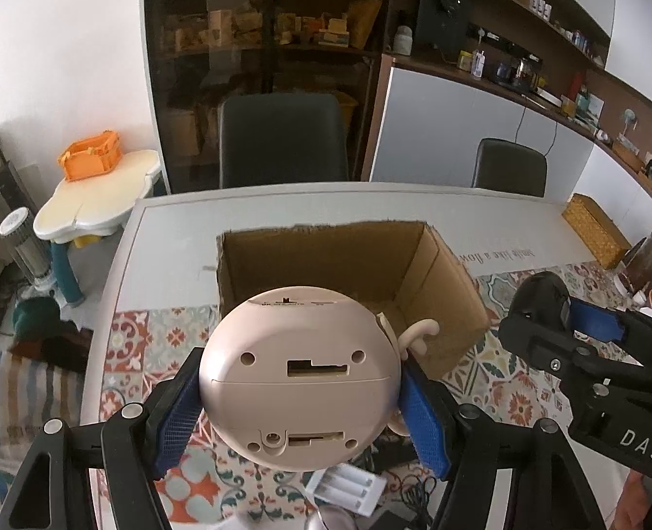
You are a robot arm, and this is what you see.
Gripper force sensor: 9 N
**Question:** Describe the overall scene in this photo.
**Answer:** A gripper with blue pads holds a round, pale pink plastic device above a table with a patterned tile-like covering. An open cardboard box and some small electronic items are on the table. Behind it are dark chairs, a glass-fronted cabinet and a kitchen counter with various items.

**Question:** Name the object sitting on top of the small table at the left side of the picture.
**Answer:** It is an orange plastic basket.

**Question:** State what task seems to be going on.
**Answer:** Packing or unpacking a round plastic device

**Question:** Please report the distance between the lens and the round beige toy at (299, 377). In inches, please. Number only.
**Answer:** 3.3

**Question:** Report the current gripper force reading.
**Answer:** 9 N

